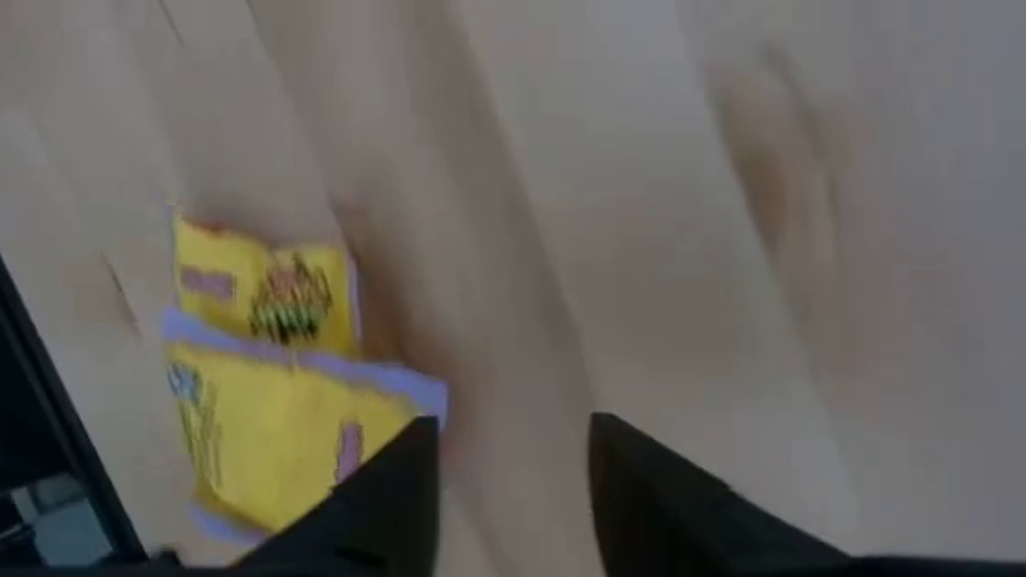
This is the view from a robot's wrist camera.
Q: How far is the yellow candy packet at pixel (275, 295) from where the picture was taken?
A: ~15.0 cm
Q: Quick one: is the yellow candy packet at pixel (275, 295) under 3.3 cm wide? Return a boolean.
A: true
